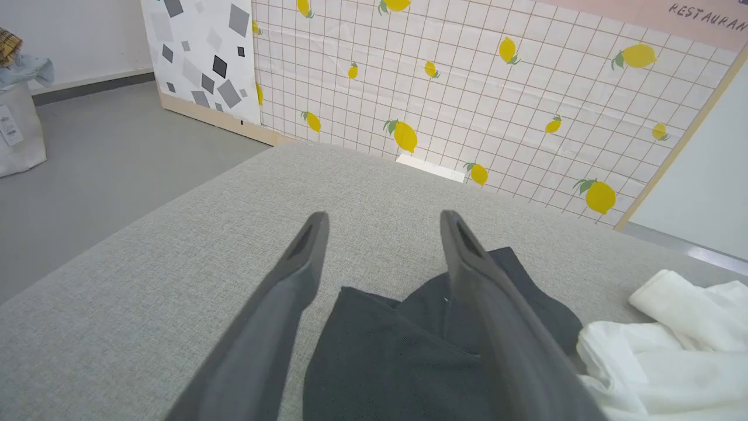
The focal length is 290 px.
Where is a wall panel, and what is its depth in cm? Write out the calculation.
Position in the image: (497, 105)
Opposite edges: (257, 25), (678, 140)
Apparent span = √((678 - 257)² + (140 - 25)²) = 436 px
True span ≈ 124.6 cm
Distance from the camera = focal length · true span / apparent span = 290 · 124.6 / 436 = 82.9 cm
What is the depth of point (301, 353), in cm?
17.9
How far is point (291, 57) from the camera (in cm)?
96.0
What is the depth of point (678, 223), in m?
0.93
